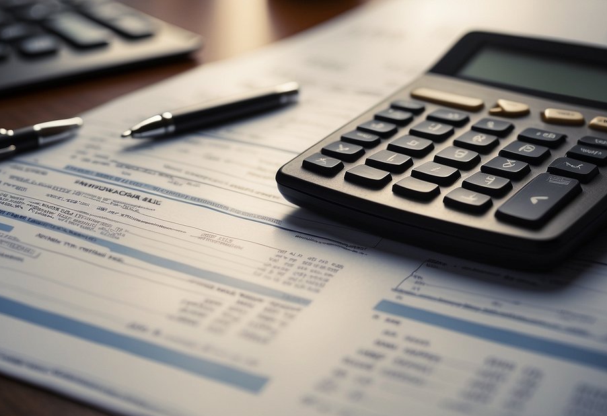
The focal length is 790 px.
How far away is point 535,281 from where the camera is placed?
0.32 meters

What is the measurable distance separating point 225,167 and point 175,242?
3.4 inches

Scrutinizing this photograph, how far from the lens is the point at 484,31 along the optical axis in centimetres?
48

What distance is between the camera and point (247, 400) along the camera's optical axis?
10.3 inches

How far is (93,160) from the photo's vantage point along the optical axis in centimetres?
43

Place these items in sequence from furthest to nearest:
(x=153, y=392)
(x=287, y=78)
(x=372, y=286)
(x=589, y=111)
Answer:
(x=287, y=78)
(x=589, y=111)
(x=372, y=286)
(x=153, y=392)

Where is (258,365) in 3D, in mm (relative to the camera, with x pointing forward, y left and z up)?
(277, 16, -55)

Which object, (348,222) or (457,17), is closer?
(348,222)

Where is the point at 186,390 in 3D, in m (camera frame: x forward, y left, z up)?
(0.27, 0.04, -0.06)

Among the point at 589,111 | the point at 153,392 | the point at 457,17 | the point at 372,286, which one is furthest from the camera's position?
the point at 457,17

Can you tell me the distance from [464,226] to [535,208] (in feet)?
0.10

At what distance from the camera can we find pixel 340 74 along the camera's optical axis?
56 centimetres

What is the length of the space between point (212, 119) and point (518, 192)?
207 millimetres

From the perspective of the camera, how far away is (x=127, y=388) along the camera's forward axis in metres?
0.27

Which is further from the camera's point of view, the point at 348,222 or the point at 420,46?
the point at 420,46

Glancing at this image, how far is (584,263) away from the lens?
331 mm

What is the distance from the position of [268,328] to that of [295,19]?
458 millimetres

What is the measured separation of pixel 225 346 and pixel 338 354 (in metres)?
0.04

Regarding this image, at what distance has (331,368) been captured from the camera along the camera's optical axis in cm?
28

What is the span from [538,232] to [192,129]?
230mm

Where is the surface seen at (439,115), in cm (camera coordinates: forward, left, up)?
(41, -7, 5)

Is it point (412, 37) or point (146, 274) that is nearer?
point (146, 274)

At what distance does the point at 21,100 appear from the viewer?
0.52 metres
